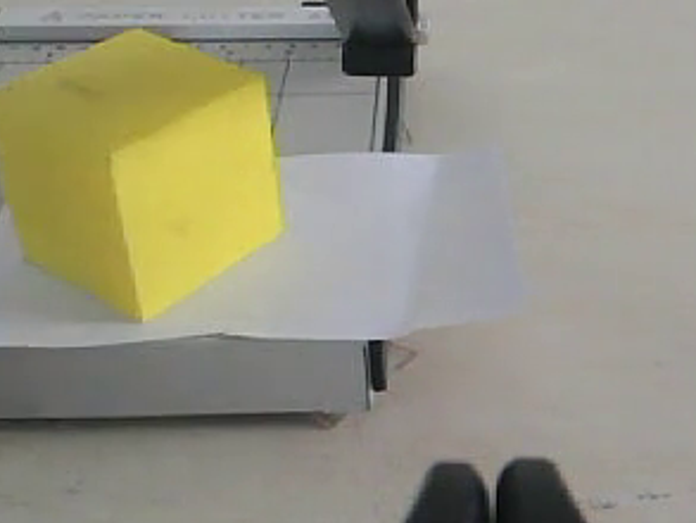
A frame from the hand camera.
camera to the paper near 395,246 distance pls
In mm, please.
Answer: Around 397 millimetres.
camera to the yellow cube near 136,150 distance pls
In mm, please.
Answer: Around 337 millimetres.
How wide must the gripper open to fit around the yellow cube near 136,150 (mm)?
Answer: Around 90 millimetres.
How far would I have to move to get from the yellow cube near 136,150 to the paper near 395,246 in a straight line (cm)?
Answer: Around 9.6 centimetres.
